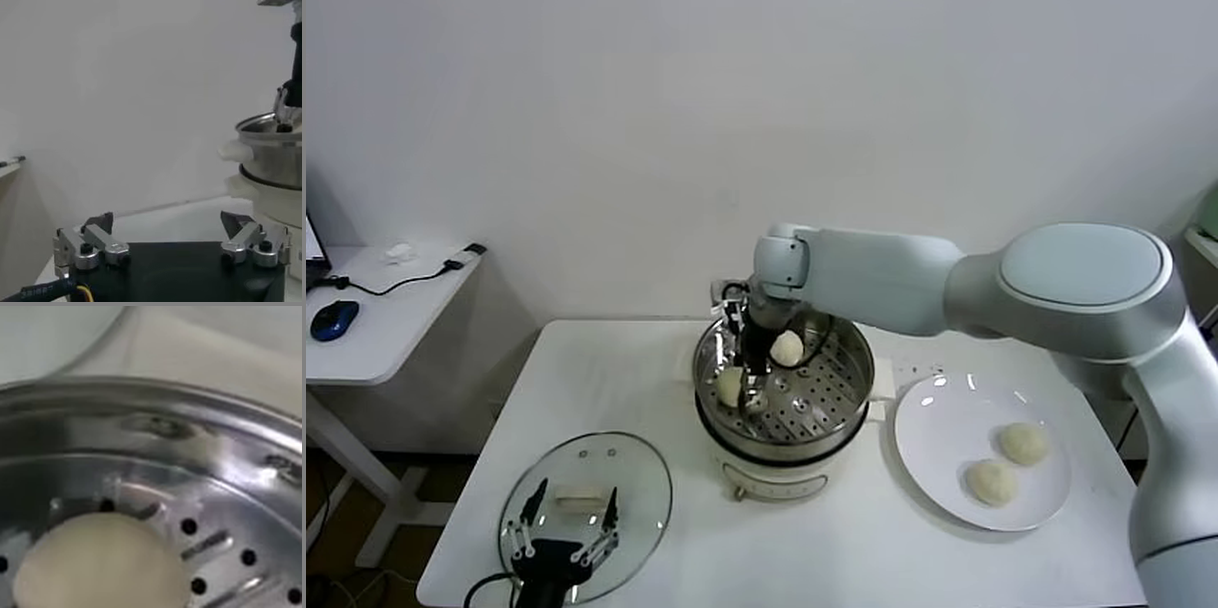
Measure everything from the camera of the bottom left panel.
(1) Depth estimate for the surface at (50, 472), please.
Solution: 23.3 centimeters
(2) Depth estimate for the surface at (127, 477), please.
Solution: 23.9 centimeters
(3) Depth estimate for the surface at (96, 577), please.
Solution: 22.2 centimeters
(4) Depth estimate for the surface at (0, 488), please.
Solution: 22.9 centimeters
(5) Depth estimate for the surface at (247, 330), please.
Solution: 43.8 centimeters
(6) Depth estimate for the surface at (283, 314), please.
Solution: 44.7 centimeters
